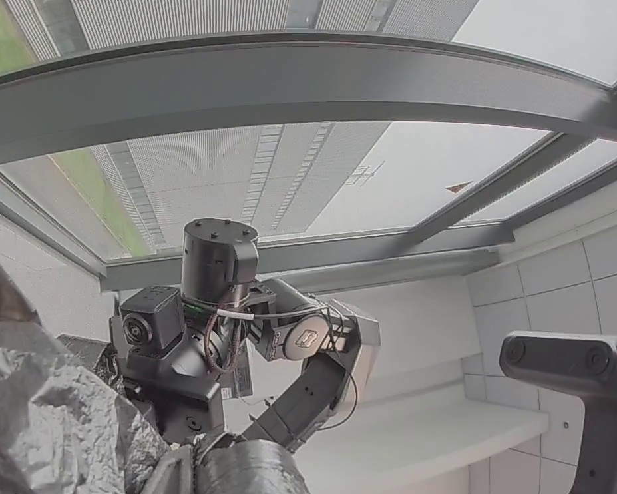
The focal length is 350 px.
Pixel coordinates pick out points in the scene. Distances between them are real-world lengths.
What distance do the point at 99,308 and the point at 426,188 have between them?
185.2 cm

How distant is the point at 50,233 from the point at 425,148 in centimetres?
143.6

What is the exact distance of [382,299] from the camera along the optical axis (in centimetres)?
277.8

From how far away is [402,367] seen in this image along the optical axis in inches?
107.07

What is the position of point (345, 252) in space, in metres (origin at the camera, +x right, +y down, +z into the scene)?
(0.237, 0.035, 2.302)

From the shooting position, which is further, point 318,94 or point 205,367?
point 318,94

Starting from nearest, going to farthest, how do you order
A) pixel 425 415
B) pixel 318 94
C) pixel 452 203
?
pixel 318 94 < pixel 452 203 < pixel 425 415

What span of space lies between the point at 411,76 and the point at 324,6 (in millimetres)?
217

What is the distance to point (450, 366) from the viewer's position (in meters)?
3.091

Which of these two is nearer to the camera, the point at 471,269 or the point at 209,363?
the point at 209,363

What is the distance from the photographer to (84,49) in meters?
0.503

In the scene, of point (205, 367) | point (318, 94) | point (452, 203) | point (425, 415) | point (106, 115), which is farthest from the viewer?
point (425, 415)

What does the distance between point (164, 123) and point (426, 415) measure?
119.31 inches

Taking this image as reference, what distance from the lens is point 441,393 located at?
117.87 inches

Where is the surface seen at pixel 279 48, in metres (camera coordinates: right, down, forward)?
(-0.036, -0.377, 0.622)

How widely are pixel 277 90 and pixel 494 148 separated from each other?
115.7cm

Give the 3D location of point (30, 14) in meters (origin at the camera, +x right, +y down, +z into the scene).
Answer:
(-0.415, -0.407, 0.384)

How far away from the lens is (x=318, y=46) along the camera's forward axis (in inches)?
25.55

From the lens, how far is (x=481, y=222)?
253.8 centimetres

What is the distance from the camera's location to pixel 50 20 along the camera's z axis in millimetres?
414

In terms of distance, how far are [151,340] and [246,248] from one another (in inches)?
3.59

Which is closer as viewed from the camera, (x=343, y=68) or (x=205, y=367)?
(x=205, y=367)

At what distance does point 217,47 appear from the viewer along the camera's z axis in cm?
58.8
